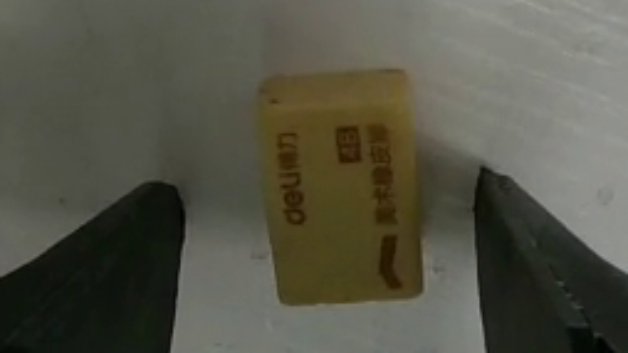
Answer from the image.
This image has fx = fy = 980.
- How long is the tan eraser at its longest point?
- 3.4 centimeters
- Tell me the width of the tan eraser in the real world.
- 2.1 centimeters
